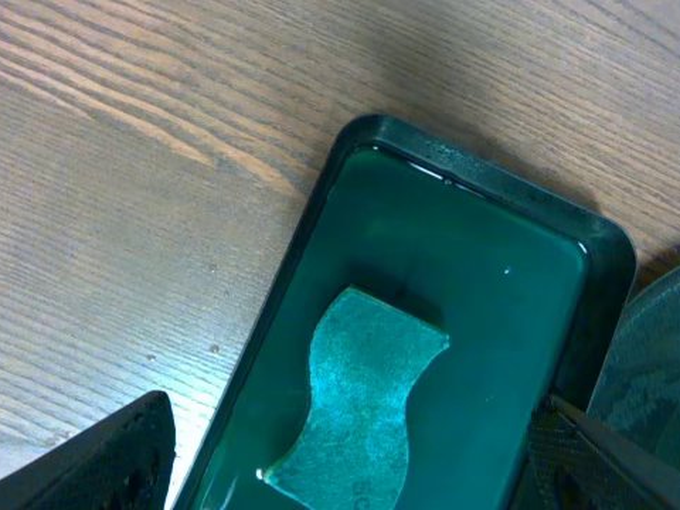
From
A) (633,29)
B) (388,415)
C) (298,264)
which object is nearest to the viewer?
(388,415)

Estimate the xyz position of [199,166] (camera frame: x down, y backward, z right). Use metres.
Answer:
(-0.053, -0.280, -0.085)

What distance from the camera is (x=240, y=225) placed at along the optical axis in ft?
0.92

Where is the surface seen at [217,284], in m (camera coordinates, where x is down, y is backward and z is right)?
(0.017, -0.275, -0.072)

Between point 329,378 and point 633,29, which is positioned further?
point 633,29

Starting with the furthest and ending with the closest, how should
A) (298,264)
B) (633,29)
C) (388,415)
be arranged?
(633,29) > (298,264) > (388,415)

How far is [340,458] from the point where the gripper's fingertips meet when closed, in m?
0.17

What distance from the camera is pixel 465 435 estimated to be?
278 mm

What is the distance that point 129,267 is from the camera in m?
0.27

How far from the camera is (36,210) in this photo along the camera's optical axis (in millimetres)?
270

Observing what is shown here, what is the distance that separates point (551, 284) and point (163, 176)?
250 mm

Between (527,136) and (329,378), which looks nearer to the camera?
(329,378)

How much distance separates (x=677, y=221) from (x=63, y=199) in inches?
15.55

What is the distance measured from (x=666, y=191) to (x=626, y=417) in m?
0.15

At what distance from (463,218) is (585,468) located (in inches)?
8.86

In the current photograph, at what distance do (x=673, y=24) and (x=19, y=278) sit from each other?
0.46 m

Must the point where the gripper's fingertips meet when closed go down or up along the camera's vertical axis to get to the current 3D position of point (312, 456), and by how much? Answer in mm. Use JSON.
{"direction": "down", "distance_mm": 73}

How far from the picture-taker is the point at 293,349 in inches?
10.74

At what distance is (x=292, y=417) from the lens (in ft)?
0.88

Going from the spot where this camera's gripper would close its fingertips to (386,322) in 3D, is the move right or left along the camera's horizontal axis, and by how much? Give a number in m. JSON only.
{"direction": "right", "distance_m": 0.024}

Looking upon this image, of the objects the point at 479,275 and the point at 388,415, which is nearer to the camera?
the point at 388,415

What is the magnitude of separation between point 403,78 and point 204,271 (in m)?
0.17

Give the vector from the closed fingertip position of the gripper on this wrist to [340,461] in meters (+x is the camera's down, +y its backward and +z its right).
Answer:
(0.076, -0.149, -0.001)

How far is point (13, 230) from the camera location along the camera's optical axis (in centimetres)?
26.8

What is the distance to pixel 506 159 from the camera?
29.8cm

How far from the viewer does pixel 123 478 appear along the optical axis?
0.08 m

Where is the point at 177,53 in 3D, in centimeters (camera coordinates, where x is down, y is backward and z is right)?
(-12.4, -28.5, -10.0)
